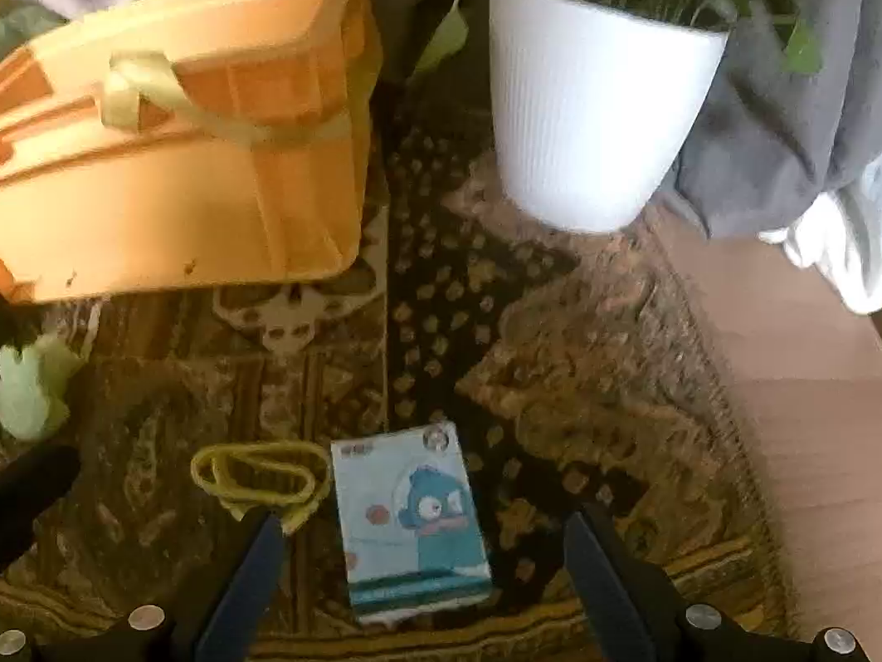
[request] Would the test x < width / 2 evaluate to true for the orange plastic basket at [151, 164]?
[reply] Yes
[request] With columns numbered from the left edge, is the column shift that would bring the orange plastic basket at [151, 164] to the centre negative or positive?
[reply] Positive
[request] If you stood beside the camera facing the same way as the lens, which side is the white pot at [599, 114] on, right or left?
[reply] Right
